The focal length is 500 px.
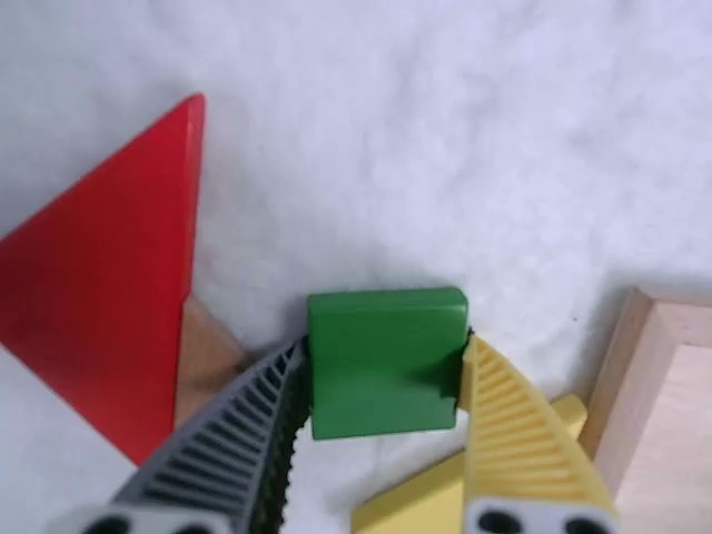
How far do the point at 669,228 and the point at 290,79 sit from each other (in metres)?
0.086

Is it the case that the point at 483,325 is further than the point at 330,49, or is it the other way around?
the point at 483,325

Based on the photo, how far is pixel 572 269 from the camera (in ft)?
0.372

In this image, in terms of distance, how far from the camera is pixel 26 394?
12.4 cm

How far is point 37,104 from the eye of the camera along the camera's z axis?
99 mm

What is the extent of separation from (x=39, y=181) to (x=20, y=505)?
0.093m

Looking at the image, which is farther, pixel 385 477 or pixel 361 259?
pixel 385 477

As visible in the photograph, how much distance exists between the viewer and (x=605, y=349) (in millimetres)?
121

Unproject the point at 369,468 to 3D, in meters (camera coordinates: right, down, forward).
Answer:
(0.004, 0.053, 0.133)

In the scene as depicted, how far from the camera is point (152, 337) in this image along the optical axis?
107 mm

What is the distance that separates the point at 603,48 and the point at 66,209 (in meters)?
0.108

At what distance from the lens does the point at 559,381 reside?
12.4 cm

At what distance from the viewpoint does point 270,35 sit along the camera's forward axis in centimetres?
9.5

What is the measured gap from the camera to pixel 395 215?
10.8cm

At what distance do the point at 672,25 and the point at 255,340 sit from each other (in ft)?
0.354

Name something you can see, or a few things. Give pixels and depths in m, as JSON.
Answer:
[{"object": "red triangle", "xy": [106, 289], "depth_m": 0.103}]

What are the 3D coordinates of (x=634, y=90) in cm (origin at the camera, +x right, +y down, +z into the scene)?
(5.5, -3.5, 9.9)
